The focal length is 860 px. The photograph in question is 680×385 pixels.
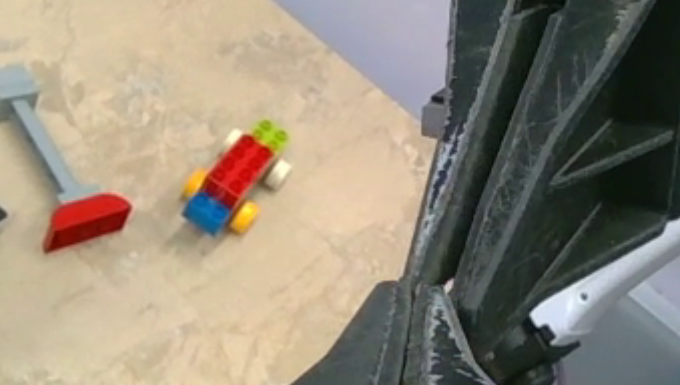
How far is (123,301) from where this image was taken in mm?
677

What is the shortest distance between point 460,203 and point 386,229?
2.214 feet

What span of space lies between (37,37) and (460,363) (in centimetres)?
76.2

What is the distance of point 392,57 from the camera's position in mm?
952

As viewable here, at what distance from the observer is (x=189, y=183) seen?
30.23 inches

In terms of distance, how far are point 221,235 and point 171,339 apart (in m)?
0.11

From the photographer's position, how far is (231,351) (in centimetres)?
68.9

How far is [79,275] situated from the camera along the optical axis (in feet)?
2.21

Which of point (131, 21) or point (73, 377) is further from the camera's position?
point (131, 21)

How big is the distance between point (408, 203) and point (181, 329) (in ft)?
0.92

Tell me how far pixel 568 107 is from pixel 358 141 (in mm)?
731

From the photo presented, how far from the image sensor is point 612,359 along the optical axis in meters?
0.86

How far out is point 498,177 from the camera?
0.16 metres

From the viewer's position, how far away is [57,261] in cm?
67.6

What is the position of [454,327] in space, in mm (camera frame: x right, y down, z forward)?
(16, 19, 120)

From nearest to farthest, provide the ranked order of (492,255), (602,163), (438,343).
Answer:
1. (438,343)
2. (492,255)
3. (602,163)

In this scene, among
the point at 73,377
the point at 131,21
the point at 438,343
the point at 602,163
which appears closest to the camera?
the point at 438,343

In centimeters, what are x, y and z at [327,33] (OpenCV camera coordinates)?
(-1.1, -18.0, 97.7)

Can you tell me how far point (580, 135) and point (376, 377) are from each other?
93 millimetres

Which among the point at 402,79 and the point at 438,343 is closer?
the point at 438,343

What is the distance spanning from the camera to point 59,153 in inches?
28.90

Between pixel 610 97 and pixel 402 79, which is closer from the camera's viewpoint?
pixel 610 97

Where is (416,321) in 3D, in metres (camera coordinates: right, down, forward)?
(0.011, 0.018, 0.123)
